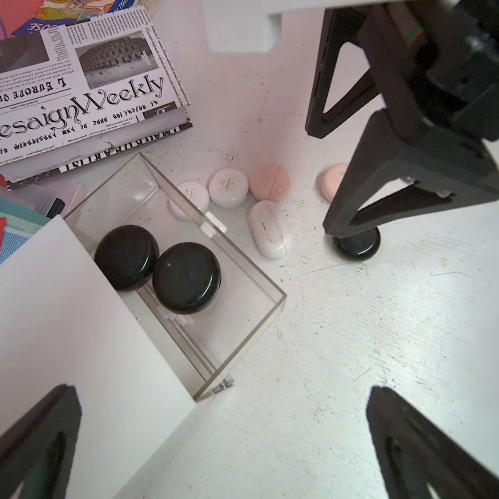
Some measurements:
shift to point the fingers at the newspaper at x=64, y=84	22.0 centimetres to the left, then 9.8 centimetres up
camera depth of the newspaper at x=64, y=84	35.8 centimetres
